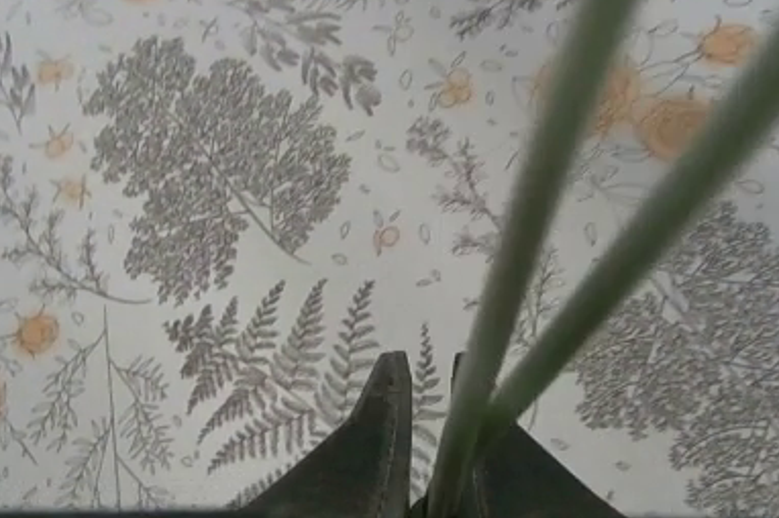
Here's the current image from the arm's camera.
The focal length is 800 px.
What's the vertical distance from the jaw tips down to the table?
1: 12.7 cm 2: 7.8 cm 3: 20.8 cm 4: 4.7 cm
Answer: 1: 12.7 cm
